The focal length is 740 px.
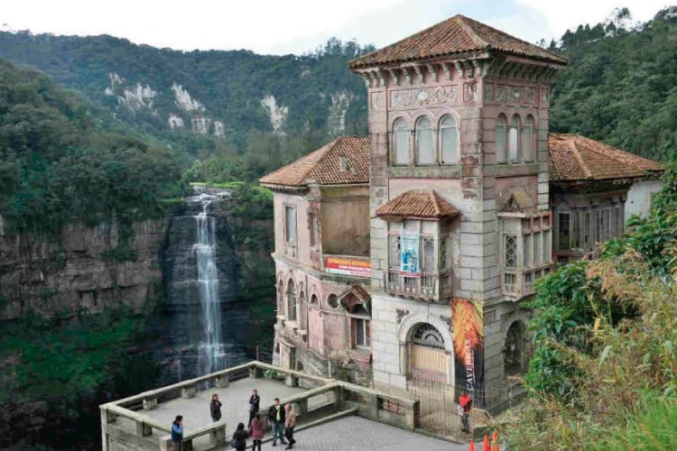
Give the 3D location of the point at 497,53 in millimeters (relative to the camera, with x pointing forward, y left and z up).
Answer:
(22891, -4905, 5294)

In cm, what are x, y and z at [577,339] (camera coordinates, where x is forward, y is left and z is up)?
(1365, -438, -210)

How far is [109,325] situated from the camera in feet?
209

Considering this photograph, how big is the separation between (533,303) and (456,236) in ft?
28.4

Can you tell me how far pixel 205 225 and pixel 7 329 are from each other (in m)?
18.5

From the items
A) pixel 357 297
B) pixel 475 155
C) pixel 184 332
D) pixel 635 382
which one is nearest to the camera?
pixel 635 382

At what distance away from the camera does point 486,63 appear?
22938 mm

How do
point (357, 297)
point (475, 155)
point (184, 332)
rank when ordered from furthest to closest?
point (184, 332)
point (357, 297)
point (475, 155)

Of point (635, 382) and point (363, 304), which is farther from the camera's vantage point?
point (363, 304)

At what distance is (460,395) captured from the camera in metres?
24.4

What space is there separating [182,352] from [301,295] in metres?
29.4

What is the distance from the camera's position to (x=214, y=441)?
1998cm

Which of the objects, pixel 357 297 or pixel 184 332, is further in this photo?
pixel 184 332

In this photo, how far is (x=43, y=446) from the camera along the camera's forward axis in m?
43.3

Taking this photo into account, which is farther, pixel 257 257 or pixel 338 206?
pixel 257 257

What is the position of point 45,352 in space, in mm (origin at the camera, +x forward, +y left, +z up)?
(58188, 22925, -9926)

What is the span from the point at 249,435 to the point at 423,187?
10055 millimetres

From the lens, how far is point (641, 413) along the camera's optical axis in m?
7.86

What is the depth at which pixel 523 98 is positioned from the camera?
25.4m

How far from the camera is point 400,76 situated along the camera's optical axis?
25.1m

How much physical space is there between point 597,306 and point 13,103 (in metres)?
63.2

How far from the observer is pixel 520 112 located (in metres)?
25.3

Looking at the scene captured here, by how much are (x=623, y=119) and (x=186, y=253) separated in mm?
38531
